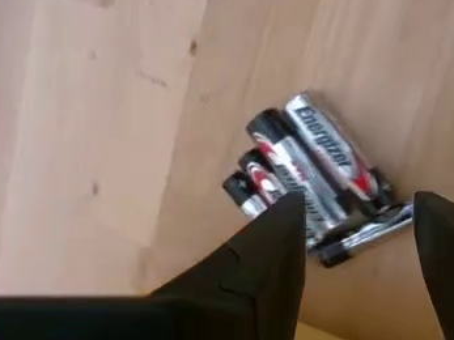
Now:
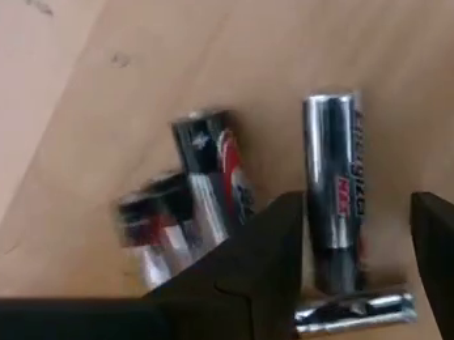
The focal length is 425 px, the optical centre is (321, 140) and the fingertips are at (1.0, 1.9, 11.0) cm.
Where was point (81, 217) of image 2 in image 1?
[200, 207]
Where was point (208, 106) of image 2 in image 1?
[258, 112]
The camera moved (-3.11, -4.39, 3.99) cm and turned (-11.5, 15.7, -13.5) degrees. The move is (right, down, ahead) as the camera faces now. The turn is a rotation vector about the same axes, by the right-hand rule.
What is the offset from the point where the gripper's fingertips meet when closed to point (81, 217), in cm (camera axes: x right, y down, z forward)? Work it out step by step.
Match in image 1: (200, 207)
Lens distortion: small
Corrected for the turn = (200, 207) rotated by (11.5, -15.7, 13.5) degrees = (57, 76)
Disparity in y = 76 − 217 = -141 px
Pixels from centre = 76 − 140 = -64 px
Depth = (focal length × move down − pixels from centre × move ahead) / disparity = (425 × (-4.39) − (-64) × 3.99) / (-141) = (-1865.75 − (-255.36)) / (-141) = -1610.39 / (-141) = 11.4 cm
Right of the camera = (x − centre x) × depth / focal length = (81 − 321) × 11.4 / 425 = -6.4 cm
Down from the camera = (y − centre y) × depth / focal length = (217 − 140) × 11.4 / 425 = 2.1 cm
From the fingertips = (right, down, depth) − fingertips = (-6.4, 2.1, 11.4) − (1.0, 1.9, 11.0) = (-7.4, 0.2, 0.4) cm
Between the fingers? no
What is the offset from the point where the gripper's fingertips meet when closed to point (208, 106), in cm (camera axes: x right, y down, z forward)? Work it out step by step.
Match in image 1: (258, 112)
Lens distortion: small
Corrected for the turn = (258, 112) rotated by (11.5, -15.7, 13.5) degrees = (147, -13)
Disparity in y = -13 − 106 = -119 px
Pixels from centre = -13 − 140 = -153 px
Depth = (focal length × move down − pixels from centre × move ahead) / disparity = (425 × (-4.39) − (-153) × 3.99) / (-119) = (-1865.75 − (-610.47)) / (-119) = -1255.28 / (-119) = 10.5 cm
Right of the camera = (x − centre x) × depth / focal length = (208 − 321) × 10.5 / 425 = -2.8 cm
Down from the camera = (y − centre y) × depth / focal length = (106 − 140) × 10.5 / 425 = -0.8 cm
From the fingertips = (right, down, depth) − fingertips = (-2.8, -0.8, 10.5) − (1.0, 1.9, 11.0) = (-3.8, -2.7, -0.5) cm
Between the fingers? no
